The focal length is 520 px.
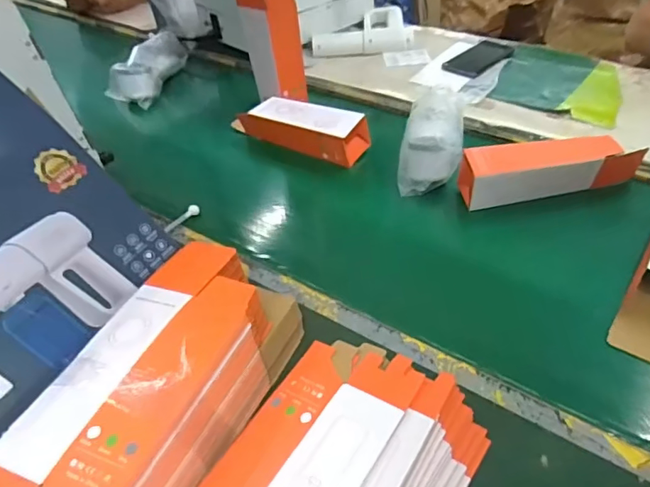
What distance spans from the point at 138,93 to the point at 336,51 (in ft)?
1.25

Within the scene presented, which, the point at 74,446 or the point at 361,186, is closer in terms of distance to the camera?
the point at 74,446

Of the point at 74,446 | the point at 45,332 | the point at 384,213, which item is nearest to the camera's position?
the point at 74,446

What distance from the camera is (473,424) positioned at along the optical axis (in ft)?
1.41

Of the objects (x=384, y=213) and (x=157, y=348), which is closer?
(x=157, y=348)

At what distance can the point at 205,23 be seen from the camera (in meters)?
1.12

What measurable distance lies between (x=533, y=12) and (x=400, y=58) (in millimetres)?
1094

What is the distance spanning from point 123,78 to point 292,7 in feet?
1.12

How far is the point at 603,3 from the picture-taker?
5.053 ft

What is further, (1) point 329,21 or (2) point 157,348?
(1) point 329,21

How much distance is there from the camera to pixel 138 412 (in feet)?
1.33

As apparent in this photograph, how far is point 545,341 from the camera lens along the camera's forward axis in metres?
0.54

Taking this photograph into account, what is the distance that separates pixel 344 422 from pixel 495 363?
226 millimetres

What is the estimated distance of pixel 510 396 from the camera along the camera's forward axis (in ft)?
1.49

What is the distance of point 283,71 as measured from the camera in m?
0.86

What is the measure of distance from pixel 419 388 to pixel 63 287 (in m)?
0.33

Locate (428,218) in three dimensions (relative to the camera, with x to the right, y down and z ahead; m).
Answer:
(0.147, -0.035, 0.717)

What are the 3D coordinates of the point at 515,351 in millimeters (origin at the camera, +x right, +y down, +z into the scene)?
(213, 121, 552)

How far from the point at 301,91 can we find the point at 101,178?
0.46 meters

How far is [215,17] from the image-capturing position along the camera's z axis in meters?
1.09

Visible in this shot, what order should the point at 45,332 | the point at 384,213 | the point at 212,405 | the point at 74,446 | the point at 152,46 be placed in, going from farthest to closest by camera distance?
the point at 152,46
the point at 384,213
the point at 45,332
the point at 212,405
the point at 74,446

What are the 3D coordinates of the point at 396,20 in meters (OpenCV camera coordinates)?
(0.160, -0.492, 1.139)

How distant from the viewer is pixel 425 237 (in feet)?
2.28
